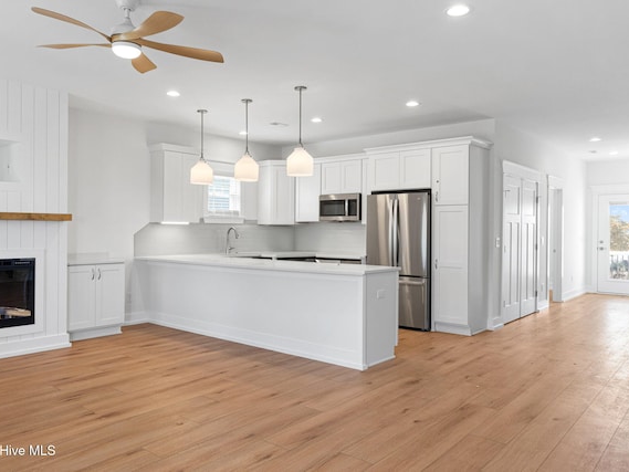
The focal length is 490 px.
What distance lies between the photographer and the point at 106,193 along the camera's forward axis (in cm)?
622

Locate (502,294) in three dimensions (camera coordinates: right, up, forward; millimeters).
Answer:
(2525, -788, 6626)

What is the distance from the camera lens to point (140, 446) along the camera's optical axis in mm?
2820

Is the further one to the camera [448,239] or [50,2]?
[448,239]

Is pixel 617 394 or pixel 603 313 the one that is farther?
pixel 603 313

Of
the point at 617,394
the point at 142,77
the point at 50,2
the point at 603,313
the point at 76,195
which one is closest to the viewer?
the point at 50,2

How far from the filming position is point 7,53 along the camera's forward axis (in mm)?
4066

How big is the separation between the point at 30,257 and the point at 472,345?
4775 mm

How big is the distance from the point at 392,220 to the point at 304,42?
10.2 ft

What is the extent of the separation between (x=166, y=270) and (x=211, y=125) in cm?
210

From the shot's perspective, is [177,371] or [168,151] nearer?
[177,371]

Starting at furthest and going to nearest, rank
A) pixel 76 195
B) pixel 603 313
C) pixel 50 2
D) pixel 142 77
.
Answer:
pixel 603 313
pixel 76 195
pixel 142 77
pixel 50 2

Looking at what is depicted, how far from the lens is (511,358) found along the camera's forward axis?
4.90 m

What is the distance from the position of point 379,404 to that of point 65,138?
421 centimetres

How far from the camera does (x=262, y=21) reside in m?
3.44

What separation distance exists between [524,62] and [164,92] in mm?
3550

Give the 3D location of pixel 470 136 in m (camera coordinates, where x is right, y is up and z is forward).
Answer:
(1.90, 1.21, 6.00)

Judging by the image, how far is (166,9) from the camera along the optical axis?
3248mm

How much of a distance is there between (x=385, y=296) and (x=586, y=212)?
7486 millimetres

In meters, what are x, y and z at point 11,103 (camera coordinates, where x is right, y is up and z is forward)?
(-3.00, 1.31, 4.82)

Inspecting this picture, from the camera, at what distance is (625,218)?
986 cm

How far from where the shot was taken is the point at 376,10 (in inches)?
128

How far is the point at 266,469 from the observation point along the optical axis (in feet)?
8.41
